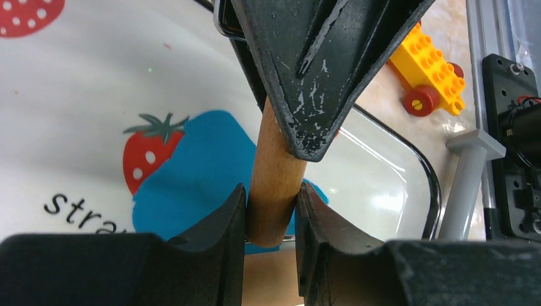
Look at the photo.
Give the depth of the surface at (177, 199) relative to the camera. about 6.7 in
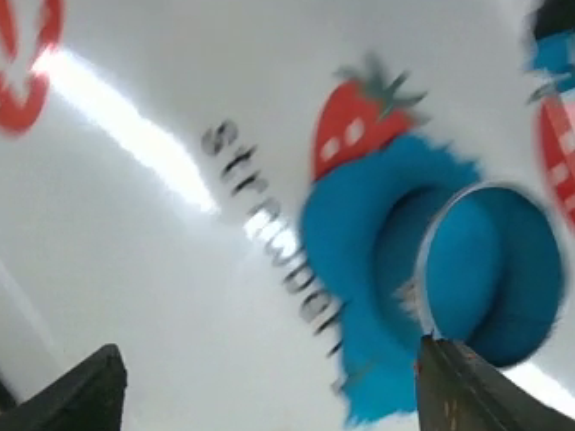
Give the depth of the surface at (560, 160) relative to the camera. about 12.7 in
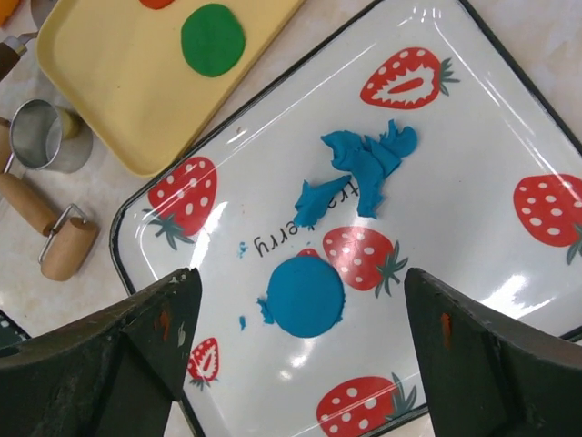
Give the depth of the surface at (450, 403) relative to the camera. about 3.9 in
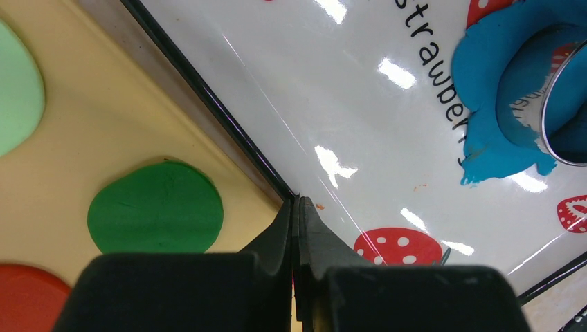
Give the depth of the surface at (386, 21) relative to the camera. about 5.7 in
